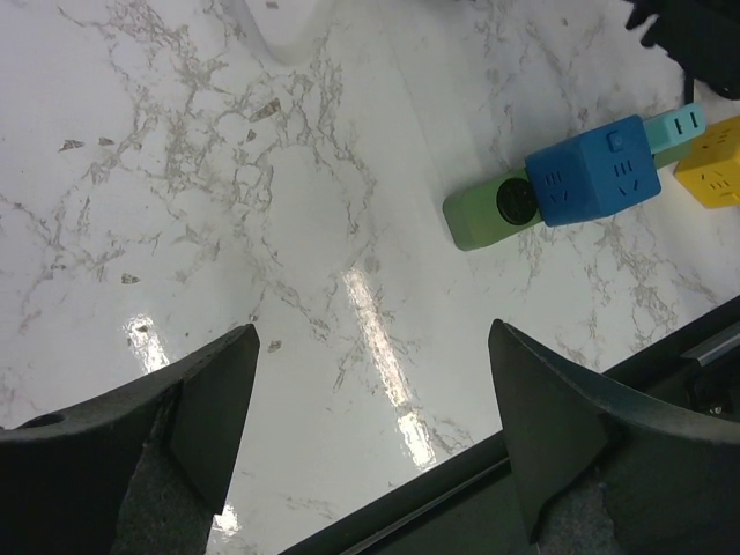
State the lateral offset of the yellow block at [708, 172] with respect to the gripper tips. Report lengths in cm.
31.0 cm to the right
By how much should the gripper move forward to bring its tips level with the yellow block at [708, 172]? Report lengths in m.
Roughly 0.260 m
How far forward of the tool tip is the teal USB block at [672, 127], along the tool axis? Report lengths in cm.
Roughly 22.6 cm
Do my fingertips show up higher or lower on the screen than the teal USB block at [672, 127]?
Lower
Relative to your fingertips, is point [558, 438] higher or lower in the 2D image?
Lower
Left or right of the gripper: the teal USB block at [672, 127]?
Right
